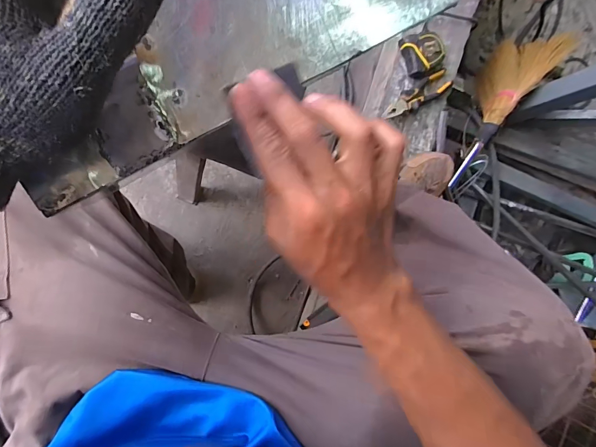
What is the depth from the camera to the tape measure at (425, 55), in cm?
72.3
